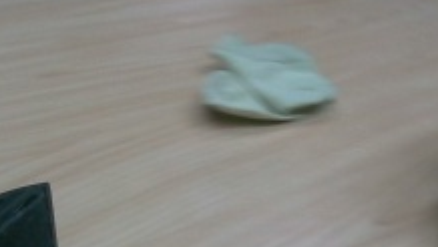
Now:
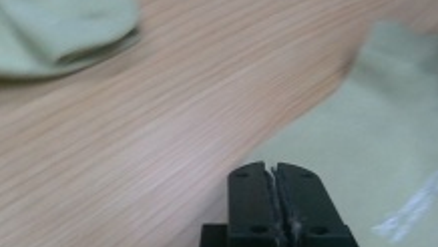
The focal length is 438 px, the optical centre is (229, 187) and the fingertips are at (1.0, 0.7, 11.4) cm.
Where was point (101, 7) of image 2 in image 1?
[309, 85]
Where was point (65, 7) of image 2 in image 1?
[287, 84]
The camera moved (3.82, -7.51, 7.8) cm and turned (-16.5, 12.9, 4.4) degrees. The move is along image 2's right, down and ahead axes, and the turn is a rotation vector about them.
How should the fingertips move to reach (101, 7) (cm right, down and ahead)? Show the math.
In image 1: (309, 85)
Lens distortion: small
Corrected for the turn = (309, 85) rotated by (16.5, -12.9, -4.4) degrees = (198, -62)
Disparity in x = 198 - 101 = 97 px
Pixels from centre = 198 - 229 = -31 px
Depth = (focal length * move right - pixels from centre * move ahead) / disparity = (438 * 3.82 - (-31) * 7.8) / 97 = (1673.16 - (-241.8)) / 97 = 1914.96 / 97 = 19.7 cm
Right of the camera = (x - centre x) * depth / focal length = (101 - 229) * 19.7 / 438 = -5.8 cm
Down from the camera = (y - centre y) * depth / focal length = (7 - 187) * 19.7 / 438 = -8.1 cm
From the fingertips = (right, down, depth) - fingertips = (-5.8, -8.1, 19.7) - (1.0, 0.7, 11.4) = (-6.8, -8.8, 8.3) cm
Between the fingers? no
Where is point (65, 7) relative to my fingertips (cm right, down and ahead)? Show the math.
In image 1: (287, 84)
Lens distortion: small
Corrected for the turn = (287, 84) rotated by (16.5, -12.9, -4.4) degrees = (174, -64)
Disparity in x = 174 - 65 = 109 px
Pixels from centre = 174 - 229 = -55 px
Depth = (focal length * move right - pixels from centre * move ahead) / disparity = (438 * 3.82 - (-55) * 7.8) / 109 = (1673.16 - (-429)) / 109 = 2102.16 / 109 = 19.3 cm
Right of the camera = (x - centre x) * depth / focal length = (65 - 229) * 19.3 / 438 = -7.2 cm
Down from the camera = (y - centre y) * depth / focal length = (7 - 187) * 19.3 / 438 = -7.9 cm
From the fingertips = (right, down, depth) - fingertips = (-7.2, -7.9, 19.3) - (1.0, 0.7, 11.4) = (-8.2, -8.6, 7.9) cm
Between the fingers? no
